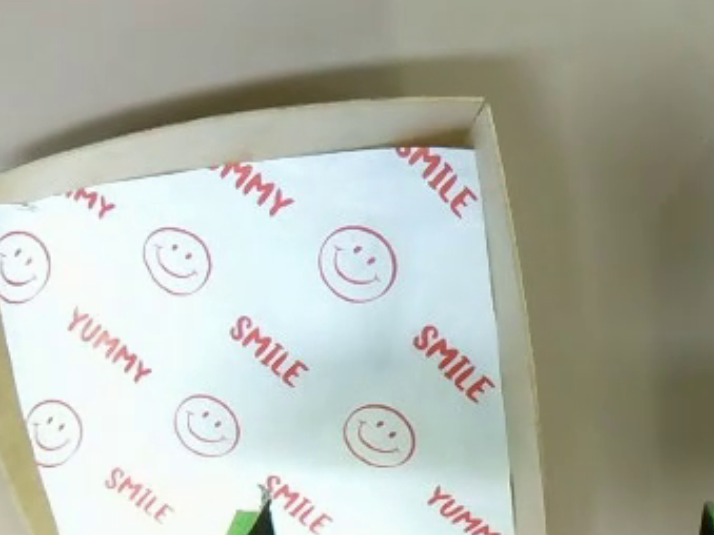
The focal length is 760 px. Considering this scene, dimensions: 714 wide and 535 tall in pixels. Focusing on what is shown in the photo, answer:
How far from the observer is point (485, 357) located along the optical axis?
0.164 metres

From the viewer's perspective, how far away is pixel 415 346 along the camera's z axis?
0.552ft

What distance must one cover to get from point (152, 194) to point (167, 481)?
78mm

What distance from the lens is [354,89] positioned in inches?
6.18

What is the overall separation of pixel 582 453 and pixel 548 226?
5.5cm

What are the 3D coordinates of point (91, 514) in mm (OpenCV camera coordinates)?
(-76, 67, 197)

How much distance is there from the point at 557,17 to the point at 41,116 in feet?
0.404

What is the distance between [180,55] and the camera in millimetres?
164

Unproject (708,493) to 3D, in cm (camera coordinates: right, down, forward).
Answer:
(8.2, 5.4, 16.2)

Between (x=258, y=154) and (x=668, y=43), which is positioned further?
(x=258, y=154)

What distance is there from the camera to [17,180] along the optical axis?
0.166 meters

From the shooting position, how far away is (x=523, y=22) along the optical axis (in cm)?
14.3

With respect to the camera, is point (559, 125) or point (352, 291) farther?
point (352, 291)

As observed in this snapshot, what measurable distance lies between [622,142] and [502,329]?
0.154 feet

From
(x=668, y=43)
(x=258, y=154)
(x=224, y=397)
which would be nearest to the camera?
(x=668, y=43)

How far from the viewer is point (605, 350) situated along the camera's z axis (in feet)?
0.519

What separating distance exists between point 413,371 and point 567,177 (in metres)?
0.055

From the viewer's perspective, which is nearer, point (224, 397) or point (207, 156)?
point (207, 156)

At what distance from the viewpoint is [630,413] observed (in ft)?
0.529

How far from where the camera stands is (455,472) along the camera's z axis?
176mm

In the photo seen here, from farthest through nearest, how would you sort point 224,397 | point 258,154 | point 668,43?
1. point 224,397
2. point 258,154
3. point 668,43

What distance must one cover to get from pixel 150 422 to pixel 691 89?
0.501ft

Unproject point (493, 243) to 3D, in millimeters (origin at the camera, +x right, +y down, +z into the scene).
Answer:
(28, -5, 154)
